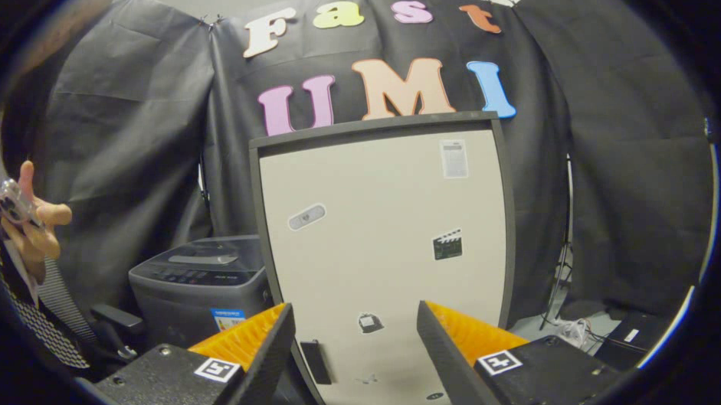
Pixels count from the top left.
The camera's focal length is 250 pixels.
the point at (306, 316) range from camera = 31.3 cm
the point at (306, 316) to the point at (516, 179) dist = 84.9 cm
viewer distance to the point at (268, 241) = 31.1 cm
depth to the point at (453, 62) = 76.7 cm
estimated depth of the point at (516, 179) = 78.8 cm
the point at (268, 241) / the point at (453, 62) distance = 94.1 cm
